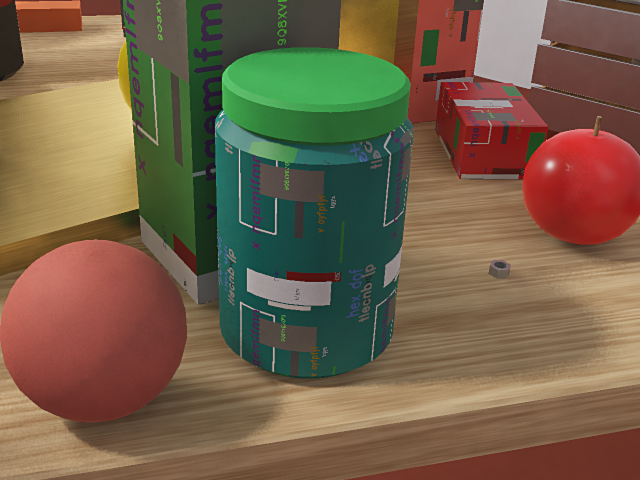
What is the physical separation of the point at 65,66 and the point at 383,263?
0.449m

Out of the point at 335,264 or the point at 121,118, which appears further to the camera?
the point at 121,118

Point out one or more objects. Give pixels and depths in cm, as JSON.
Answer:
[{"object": "jar", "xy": [311, 207], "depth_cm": 28.9}, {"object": "ball", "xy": [93, 331], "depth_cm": 27.0}]

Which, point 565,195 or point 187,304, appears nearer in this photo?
point 187,304

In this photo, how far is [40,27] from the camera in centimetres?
74.9

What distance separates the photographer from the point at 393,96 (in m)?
0.287

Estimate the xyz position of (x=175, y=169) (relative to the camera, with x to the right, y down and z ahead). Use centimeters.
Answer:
(-6.4, -3.1, 35.9)

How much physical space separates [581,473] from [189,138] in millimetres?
1134

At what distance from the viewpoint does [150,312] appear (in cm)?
28.1

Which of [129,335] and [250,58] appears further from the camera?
[250,58]

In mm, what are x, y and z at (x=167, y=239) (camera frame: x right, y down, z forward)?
(-73, 0, 390)

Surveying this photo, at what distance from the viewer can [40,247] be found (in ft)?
1.309

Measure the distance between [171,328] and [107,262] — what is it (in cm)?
3.2

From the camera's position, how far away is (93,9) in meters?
3.614

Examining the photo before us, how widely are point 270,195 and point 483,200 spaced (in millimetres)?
226

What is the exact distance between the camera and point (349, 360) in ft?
1.076

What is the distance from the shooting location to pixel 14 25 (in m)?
0.626

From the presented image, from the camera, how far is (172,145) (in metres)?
0.355
